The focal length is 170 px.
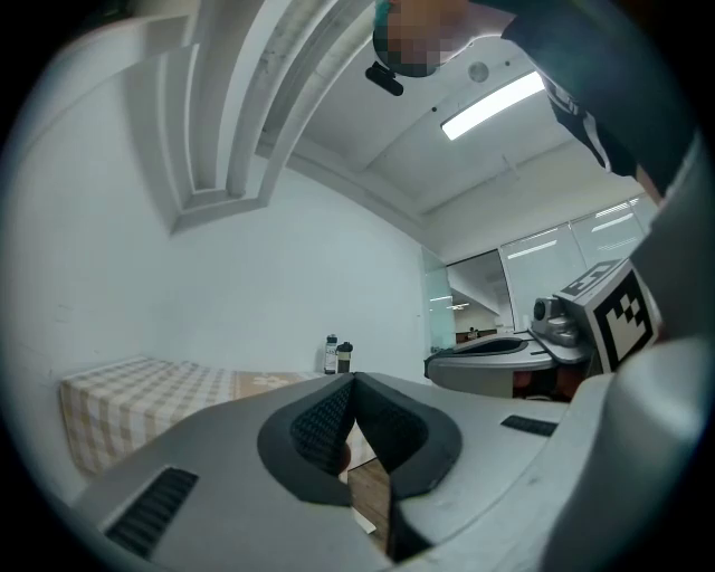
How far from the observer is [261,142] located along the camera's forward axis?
4.412ft

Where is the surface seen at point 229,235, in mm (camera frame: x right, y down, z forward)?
(-846, -325, 928)

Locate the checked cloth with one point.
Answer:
(135, 391)

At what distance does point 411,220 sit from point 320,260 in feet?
7.16

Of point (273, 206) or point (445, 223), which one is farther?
point (445, 223)

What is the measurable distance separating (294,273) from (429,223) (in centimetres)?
294.7

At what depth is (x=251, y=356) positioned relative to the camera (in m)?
0.85

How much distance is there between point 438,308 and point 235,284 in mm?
2361

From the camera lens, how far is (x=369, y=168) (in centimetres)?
230.9

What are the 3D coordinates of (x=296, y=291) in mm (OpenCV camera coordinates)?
(-427, 47, 1129)

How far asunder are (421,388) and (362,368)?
4.464ft

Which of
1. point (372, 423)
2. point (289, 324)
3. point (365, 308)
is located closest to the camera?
point (372, 423)

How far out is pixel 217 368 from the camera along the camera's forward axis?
71.3 centimetres

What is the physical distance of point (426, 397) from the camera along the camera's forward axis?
0.06 metres

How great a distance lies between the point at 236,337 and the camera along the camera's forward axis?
0.82 meters

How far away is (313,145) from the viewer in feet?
5.89

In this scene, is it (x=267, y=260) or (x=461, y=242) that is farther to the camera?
(x=461, y=242)

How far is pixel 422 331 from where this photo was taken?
190.5 centimetres
